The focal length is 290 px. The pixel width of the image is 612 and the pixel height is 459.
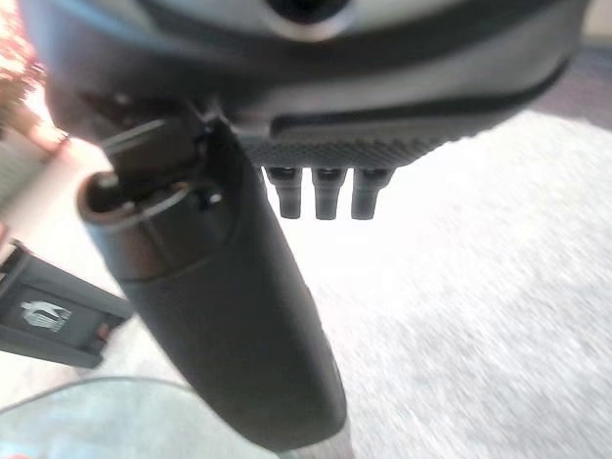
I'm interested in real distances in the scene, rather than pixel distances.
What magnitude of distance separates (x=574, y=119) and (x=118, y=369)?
1072mm

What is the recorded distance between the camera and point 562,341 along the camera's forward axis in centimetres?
34.9

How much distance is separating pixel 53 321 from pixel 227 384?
0.82 metres

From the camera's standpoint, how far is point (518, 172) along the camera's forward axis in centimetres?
49.7

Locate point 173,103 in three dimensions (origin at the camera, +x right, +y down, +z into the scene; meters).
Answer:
(-0.024, -0.023, 0.054)

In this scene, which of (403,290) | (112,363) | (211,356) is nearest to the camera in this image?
(211,356)

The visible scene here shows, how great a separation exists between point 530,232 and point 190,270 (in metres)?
0.52

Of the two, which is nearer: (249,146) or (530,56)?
(530,56)

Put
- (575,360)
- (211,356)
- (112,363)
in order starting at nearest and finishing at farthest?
(211,356)
(575,360)
(112,363)

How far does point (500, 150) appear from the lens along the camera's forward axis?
540mm

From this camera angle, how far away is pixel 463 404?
370 millimetres

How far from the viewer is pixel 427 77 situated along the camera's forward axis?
51mm

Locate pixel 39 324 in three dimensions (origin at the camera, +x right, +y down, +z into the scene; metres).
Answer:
(-0.588, 0.210, 0.632)

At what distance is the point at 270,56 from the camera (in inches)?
1.86

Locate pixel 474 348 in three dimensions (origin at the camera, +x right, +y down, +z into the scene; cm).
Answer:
(22.9, 16.2, 39.4)

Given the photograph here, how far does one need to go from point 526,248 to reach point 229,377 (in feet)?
1.60

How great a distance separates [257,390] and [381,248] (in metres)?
0.50

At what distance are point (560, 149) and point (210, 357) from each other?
2.042 feet

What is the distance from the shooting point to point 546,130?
0.51 m

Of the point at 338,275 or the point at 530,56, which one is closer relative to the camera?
the point at 530,56

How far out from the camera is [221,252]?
6.1 centimetres

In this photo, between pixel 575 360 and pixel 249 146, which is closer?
pixel 249 146

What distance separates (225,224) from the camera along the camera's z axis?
0.06 m
